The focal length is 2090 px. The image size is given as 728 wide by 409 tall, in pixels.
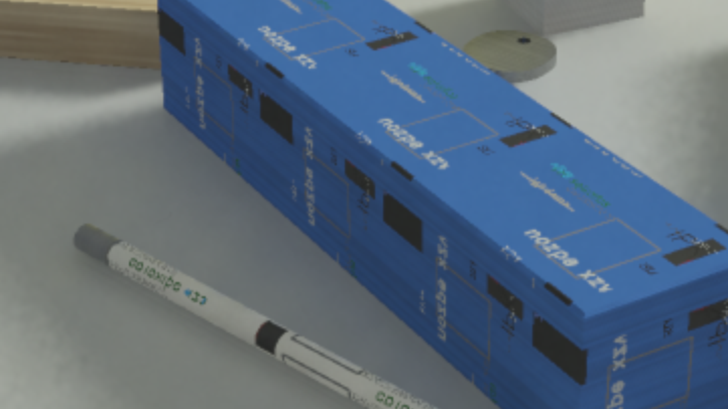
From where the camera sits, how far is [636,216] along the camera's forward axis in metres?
0.45

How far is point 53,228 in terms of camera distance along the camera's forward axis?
1.735 feet

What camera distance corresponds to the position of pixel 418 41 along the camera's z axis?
1.729 feet

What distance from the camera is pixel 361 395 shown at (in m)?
0.46

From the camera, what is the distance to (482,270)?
45.1 centimetres

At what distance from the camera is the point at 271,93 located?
1.702 feet

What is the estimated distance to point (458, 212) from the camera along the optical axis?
45.5 centimetres

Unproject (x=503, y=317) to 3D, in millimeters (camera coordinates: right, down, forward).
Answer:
(29, 24, 449)

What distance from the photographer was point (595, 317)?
422 mm

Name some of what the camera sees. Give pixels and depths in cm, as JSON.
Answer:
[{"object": "block", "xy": [23, 5], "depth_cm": 60.3}]
